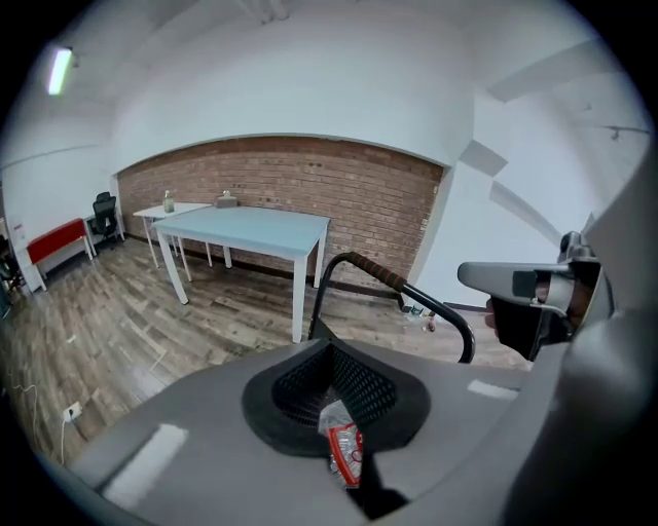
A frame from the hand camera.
Q1. Report the depth value at point x=294, y=204. [m] A rough figure will do.
A1. 1.3

Q2. Looking at this photo, what's the depth of point x=338, y=144? [m] A rough figure will do.
A2. 1.1

Q3. Estimate the real-world distance between point x=338, y=144 and point x=354, y=294. [m] A rough figure will do.
A3. 1.4

Q4. Camera distance of point x=260, y=167? [m] A rough figure will do.
A4. 1.2

